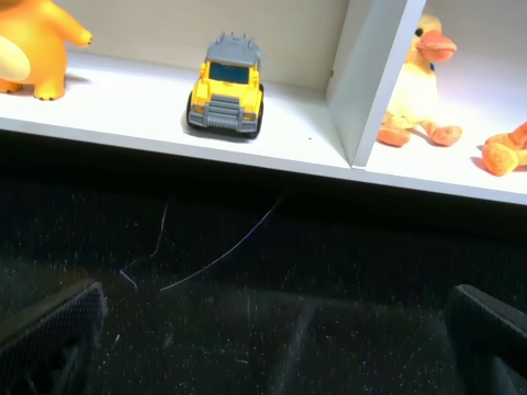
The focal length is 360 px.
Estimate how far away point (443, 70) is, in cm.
40.1
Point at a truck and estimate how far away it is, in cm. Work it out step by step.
Position in the image: (226, 99)
Opposite edges: (199, 77), (262, 90)
Apparent size = √((262 - 199)² + (90 - 77)²) = 64 px
Real size ≈ 5.3 cm
Distance = focal length · real size / apparent size = 360 · 5.3 / 64 = 29.8 cm
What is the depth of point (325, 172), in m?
0.296
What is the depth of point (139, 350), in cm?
23.6
